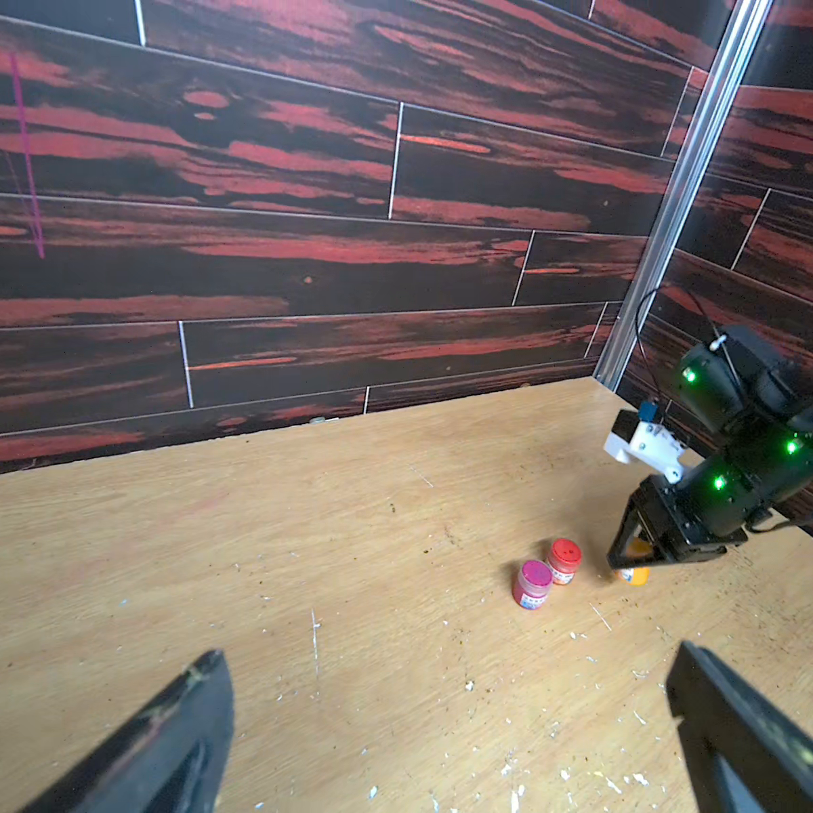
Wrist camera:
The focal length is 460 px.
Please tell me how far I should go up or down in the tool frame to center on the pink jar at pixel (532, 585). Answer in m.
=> 0.245 m down.
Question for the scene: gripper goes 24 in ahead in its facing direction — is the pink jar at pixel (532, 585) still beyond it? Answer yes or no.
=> No.
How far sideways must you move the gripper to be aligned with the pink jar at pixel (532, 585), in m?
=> 0.082 m to the right.
